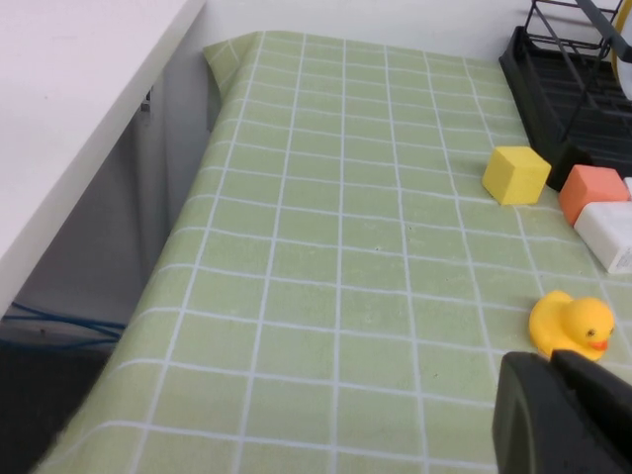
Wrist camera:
Determine whether the yellow rubber duck at (571, 324) is positioned farther from the camera than the spot at (45, 333).
1: Yes
2: No

2: No

The spot at (198, 48) or the spot at (549, 117), which one's closer?
1: the spot at (198, 48)
2: the spot at (549, 117)

2: the spot at (549, 117)

Which is more close to camera, the spot at (68, 85) or the spot at (524, 459)?
1: the spot at (524, 459)
2: the spot at (68, 85)

1: the spot at (524, 459)

How far does the spot at (53, 424) lie from the point of view of this shot?
1: 1055 mm
2: 655 mm
3: 406 mm
4: 252 mm

1: 1055 mm

How far away from the viewer does the spot at (225, 54) sit?
1: 503 mm
2: 743 mm

2: 743 mm

Judging from the image, how far is the yellow rubber duck at (571, 324) from the spot at (45, 333)?
1: 2040 mm
2: 967 mm
3: 4305 mm

2: 967 mm

Distance, the spot at (198, 48) to the spot at (225, 54)?
1: 236 mm
2: 502 mm
3: 111 mm
4: 53 mm

4: 53 mm

